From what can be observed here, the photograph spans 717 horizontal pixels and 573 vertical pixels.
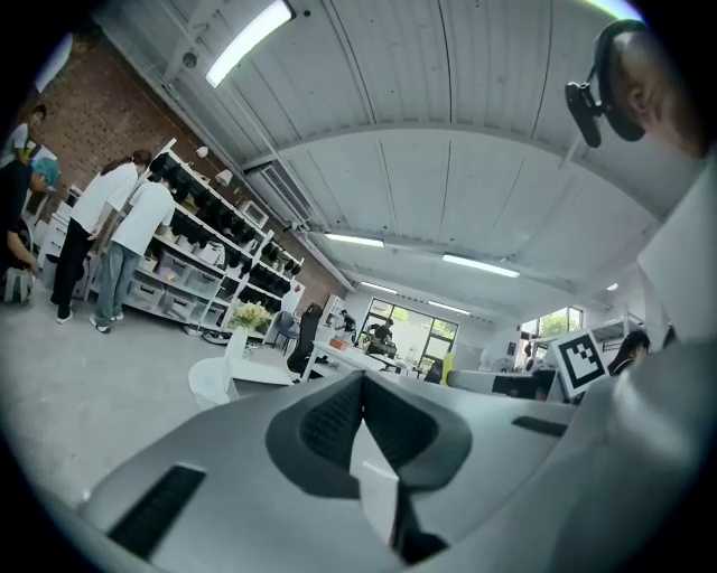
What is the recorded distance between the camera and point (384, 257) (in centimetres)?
402.9

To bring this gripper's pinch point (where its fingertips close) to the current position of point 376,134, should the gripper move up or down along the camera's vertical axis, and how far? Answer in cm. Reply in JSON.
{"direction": "up", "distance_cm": 149.3}

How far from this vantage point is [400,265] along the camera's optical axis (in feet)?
13.376

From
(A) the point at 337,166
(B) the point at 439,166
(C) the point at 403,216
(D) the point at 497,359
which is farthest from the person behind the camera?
(D) the point at 497,359

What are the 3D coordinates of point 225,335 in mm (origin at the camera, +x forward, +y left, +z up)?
(2200, 2061, -758)

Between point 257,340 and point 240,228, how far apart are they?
7.202 feet

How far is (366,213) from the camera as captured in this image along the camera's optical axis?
2772 mm

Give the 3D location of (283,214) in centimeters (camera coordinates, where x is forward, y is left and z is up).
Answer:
(319.3, 152.5, 151.9)

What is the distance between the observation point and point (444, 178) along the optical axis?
1.602 m

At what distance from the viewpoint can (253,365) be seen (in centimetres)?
60.7

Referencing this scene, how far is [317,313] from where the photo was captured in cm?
212.3

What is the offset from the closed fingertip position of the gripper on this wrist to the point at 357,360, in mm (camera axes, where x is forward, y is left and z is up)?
(1455, 2, -670)

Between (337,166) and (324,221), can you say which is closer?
(337,166)

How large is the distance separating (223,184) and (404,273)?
13.834 ft

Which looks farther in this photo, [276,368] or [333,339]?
[333,339]

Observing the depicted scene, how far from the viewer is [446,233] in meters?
2.425

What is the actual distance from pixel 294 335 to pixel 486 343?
5.695 metres

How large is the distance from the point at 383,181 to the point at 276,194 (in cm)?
186.4

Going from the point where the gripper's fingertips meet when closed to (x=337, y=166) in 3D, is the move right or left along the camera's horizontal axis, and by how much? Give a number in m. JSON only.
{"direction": "left", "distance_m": 0.274}

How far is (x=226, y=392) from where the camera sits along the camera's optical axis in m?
0.436

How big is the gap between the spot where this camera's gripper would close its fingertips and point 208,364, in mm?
811

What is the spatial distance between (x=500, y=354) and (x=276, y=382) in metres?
6.527

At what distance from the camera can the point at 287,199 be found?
8.759 feet

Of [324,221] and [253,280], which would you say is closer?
[253,280]

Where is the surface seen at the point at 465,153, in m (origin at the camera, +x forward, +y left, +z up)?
(1.219, -1.055, 1.303)

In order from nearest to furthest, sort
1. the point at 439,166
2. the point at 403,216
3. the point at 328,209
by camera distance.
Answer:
the point at 439,166 < the point at 403,216 < the point at 328,209

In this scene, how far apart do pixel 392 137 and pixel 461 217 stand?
4.628 ft
